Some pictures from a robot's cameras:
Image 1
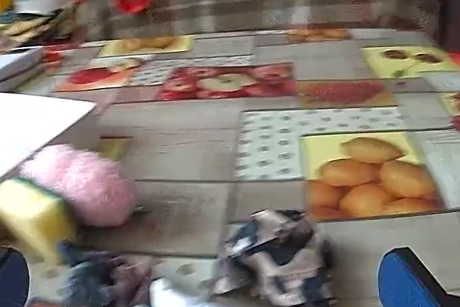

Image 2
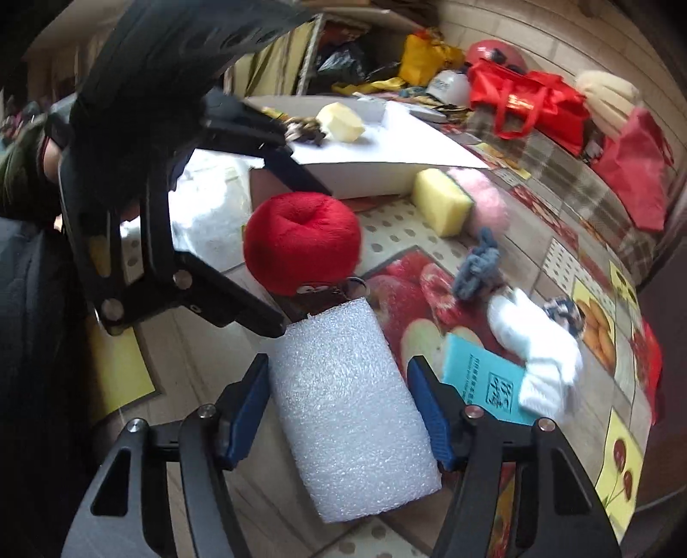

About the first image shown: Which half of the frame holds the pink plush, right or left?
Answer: Left.
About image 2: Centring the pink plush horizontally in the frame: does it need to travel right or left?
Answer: Left.
